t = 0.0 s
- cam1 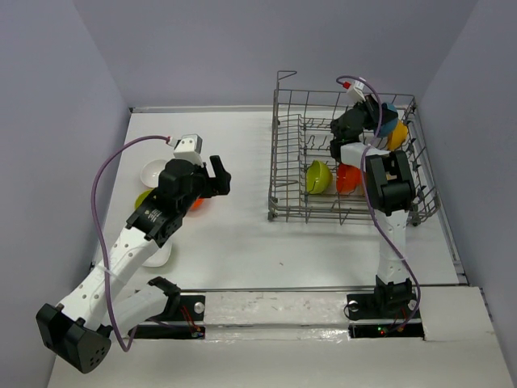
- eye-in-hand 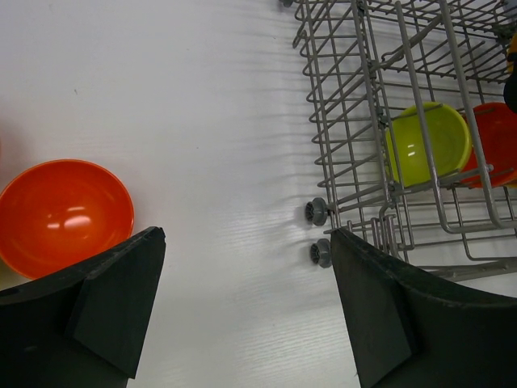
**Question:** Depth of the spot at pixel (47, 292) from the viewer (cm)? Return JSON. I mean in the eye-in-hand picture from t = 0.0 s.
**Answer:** {"result_cm": 7.4}

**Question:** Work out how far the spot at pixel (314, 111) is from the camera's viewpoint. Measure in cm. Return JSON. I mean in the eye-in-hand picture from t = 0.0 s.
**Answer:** {"result_cm": 45.4}

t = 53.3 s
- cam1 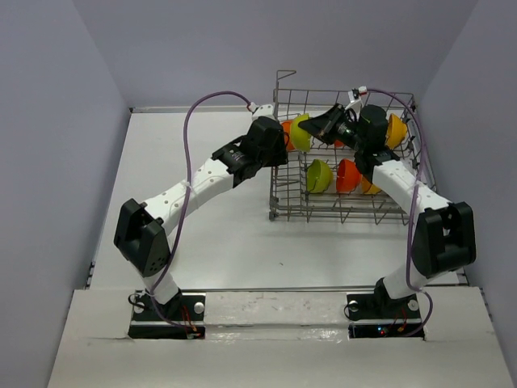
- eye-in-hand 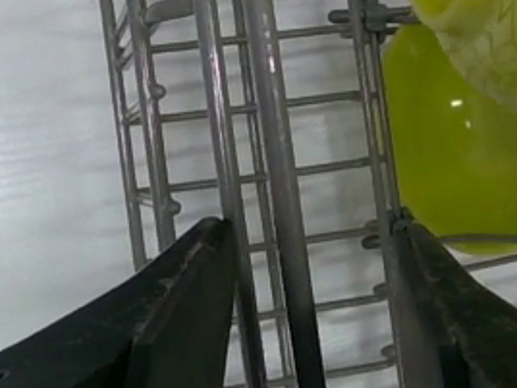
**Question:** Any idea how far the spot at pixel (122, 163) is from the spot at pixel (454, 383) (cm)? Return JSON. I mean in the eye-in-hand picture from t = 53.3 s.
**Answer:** {"result_cm": 27.4}

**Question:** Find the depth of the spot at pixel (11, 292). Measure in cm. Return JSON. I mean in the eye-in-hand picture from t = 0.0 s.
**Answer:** {"result_cm": 7.2}

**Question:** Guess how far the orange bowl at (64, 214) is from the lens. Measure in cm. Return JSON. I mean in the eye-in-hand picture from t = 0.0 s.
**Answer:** {"result_cm": 31.5}

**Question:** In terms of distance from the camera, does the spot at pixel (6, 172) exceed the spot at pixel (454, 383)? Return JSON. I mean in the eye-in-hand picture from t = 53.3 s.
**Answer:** {"result": true}

